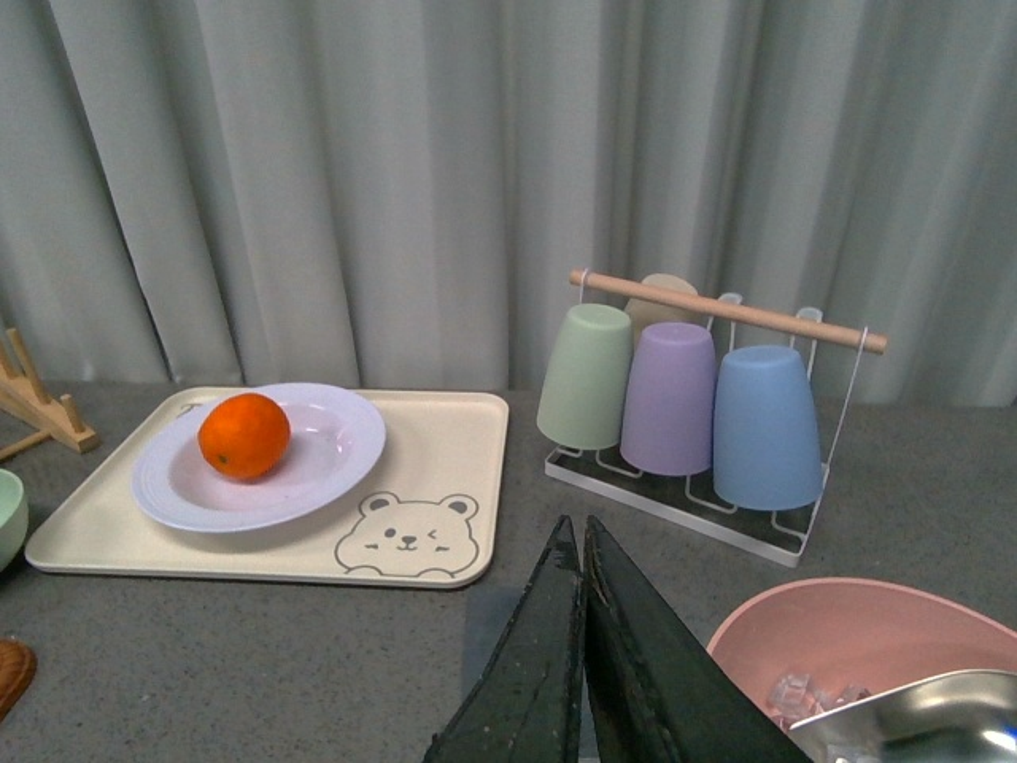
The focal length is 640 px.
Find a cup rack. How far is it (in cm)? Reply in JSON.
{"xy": [687, 501], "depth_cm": 55.1}
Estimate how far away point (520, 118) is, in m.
0.616
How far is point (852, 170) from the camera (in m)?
0.626
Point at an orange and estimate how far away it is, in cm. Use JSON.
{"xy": [245, 433], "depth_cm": 55.5}
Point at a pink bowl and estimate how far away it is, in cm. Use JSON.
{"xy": [881, 636], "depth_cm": 35.4}
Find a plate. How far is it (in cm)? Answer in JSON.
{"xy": [337, 441], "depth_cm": 63.4}
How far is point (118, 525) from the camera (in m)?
0.545
